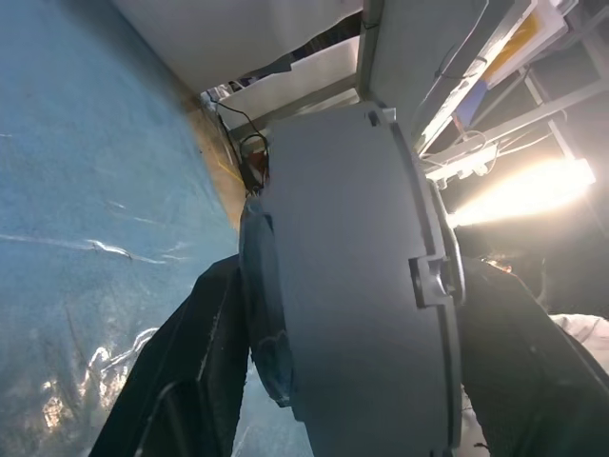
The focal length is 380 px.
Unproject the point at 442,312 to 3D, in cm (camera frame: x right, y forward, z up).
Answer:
(2.6, 7.1, -1.5)

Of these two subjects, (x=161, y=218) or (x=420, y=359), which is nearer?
(x=420, y=359)

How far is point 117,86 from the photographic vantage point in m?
0.404

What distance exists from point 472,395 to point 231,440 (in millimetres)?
53

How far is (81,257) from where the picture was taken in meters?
0.211

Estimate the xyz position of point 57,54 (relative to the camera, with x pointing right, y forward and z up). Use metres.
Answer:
(-0.203, 0.300, 0.145)

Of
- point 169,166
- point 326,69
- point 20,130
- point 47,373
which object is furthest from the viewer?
point 326,69

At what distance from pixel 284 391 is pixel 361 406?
1.8 centimetres

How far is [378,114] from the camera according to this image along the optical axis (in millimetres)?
92

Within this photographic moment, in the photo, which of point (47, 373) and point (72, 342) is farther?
point (72, 342)

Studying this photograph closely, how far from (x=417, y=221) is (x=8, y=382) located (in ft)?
0.513

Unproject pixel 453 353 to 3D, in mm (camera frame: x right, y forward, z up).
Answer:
(28, 71, -23)

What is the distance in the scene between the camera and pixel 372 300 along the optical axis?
7.2 centimetres

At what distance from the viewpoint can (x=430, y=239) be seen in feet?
0.242

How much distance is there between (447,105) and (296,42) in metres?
0.345

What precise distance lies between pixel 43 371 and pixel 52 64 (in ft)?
0.810

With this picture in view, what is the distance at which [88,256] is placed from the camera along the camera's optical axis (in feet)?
0.714

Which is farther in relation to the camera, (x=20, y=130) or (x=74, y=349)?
(x=20, y=130)

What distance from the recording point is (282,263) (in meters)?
0.073

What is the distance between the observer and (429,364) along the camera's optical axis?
72mm

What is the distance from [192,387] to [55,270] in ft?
0.542

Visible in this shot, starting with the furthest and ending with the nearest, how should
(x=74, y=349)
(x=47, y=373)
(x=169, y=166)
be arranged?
(x=169, y=166), (x=74, y=349), (x=47, y=373)

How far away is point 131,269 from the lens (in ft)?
0.840
